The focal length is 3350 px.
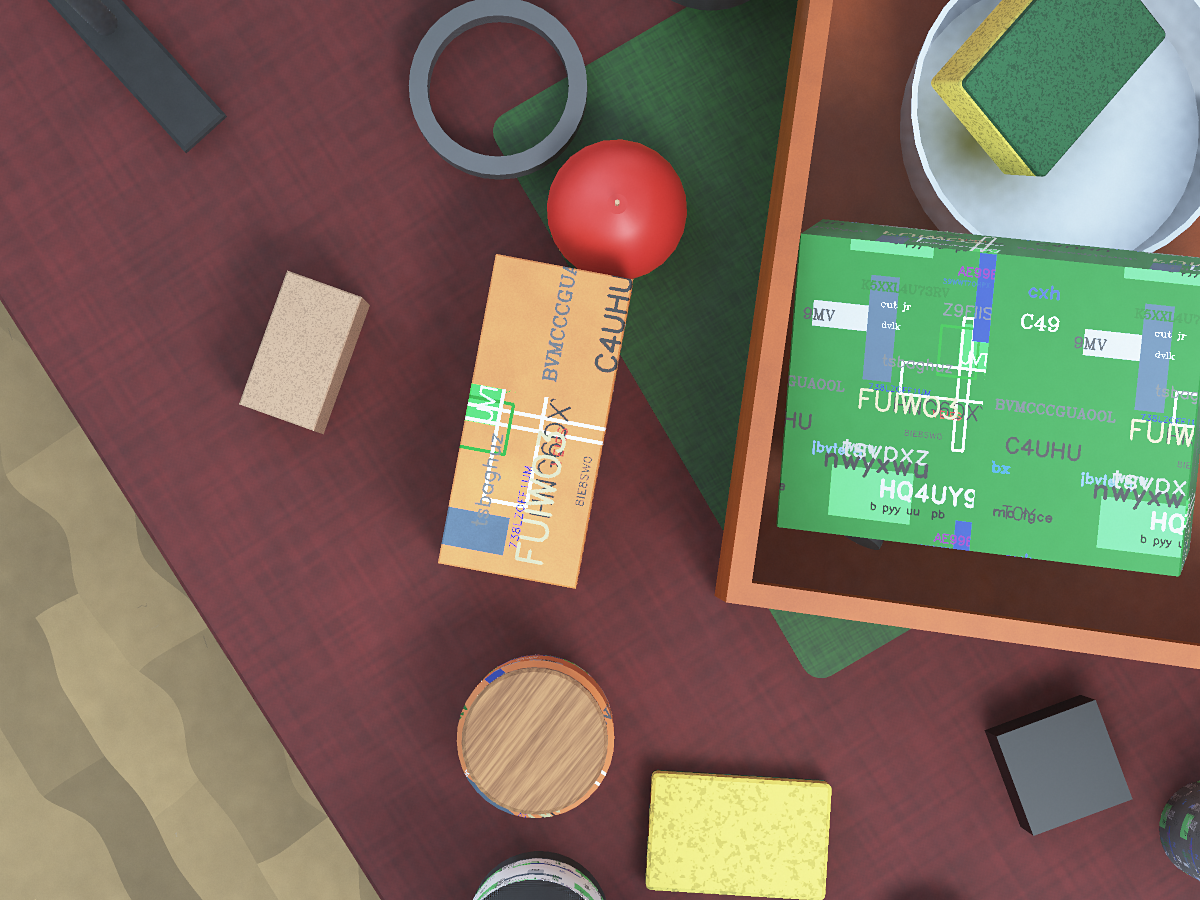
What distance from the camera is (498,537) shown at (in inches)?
67.77

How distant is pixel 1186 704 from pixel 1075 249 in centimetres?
29.1

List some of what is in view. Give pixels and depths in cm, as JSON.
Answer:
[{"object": "box", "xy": [994, 396], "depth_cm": 164.5}]

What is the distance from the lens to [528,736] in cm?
170.6

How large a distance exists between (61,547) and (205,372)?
68.8 centimetres

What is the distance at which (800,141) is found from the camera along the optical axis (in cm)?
164.9

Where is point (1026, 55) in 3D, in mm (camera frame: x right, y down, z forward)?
(214, -198, 1680)

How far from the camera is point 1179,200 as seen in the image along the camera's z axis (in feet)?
5.941

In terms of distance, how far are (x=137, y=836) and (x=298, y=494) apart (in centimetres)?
72.2

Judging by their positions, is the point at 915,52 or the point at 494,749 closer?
the point at 494,749

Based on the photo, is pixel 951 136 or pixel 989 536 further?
pixel 951 136

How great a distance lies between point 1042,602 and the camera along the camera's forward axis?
181.0cm

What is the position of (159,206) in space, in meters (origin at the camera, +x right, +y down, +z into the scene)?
(-0.239, -0.132, 1.819)

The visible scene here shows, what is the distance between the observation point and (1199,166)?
1795mm

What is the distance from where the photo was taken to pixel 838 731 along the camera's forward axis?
181.1 centimetres

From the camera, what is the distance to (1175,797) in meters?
1.795

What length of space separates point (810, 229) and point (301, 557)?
0.347 m
